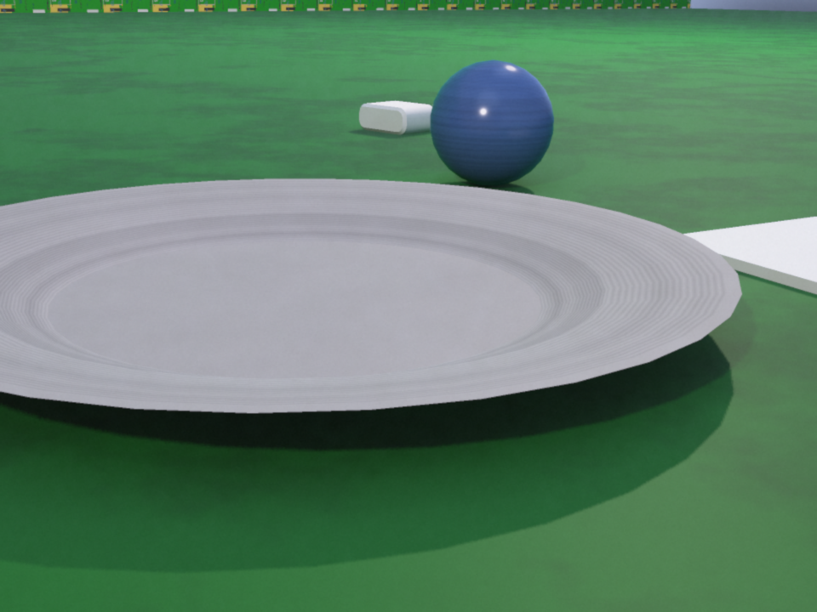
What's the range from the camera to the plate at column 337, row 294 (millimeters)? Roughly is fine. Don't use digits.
two hundred seventy-four millimetres
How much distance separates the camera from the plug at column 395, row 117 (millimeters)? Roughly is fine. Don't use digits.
five hundred ninety-seven millimetres
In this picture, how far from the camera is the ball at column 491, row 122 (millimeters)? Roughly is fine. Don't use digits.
four hundred nineteen millimetres
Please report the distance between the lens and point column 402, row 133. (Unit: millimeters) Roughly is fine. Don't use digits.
five hundred ninety-nine millimetres
